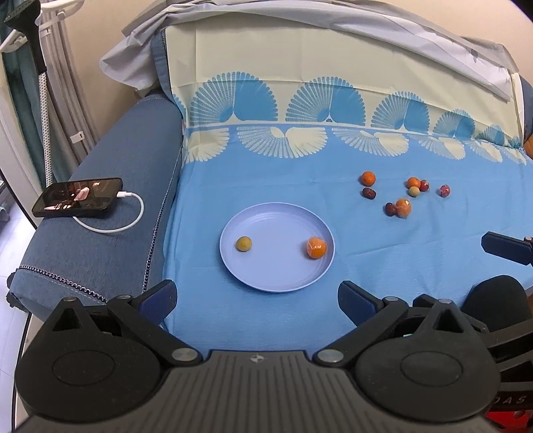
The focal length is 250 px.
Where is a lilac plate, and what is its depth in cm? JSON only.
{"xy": [276, 266], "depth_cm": 41.2}
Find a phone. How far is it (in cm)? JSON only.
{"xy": [78, 197], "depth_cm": 30.1}
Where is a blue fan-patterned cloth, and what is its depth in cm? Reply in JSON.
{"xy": [283, 173], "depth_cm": 60.4}
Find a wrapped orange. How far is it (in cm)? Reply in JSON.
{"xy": [403, 208], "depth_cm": 46.9}
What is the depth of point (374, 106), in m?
0.705
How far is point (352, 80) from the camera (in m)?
0.655
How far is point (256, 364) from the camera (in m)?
0.057
